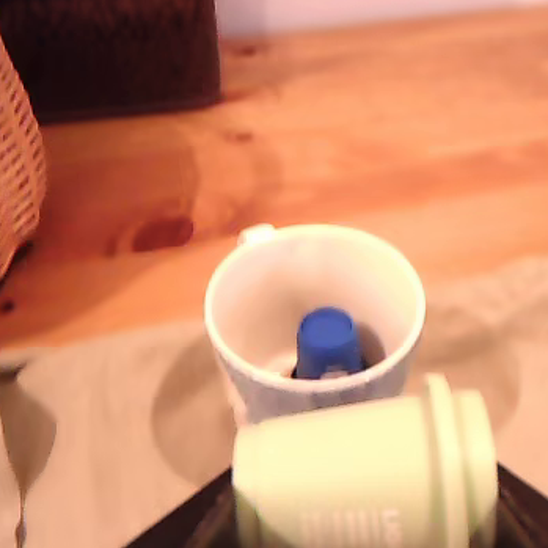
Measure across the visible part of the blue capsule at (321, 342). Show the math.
Real size ≈ 2.6 cm
Endpoints: (297, 347), (359, 336)
Size in the image = √((359 − 297)² + (347 − 336)²) = 63 px
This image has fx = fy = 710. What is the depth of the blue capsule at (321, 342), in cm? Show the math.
Distance = focal length × real size ÷ size in the image = 710 × 2.6 ÷ 63 = 29.3 cm
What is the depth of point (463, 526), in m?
0.106
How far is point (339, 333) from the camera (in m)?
0.285
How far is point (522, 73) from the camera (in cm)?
52.7
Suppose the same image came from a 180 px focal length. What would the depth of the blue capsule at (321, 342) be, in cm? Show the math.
Distance = focal length × real size ÷ size in the image = 180 × 2.6 ÷ 63 = 7.4 cm
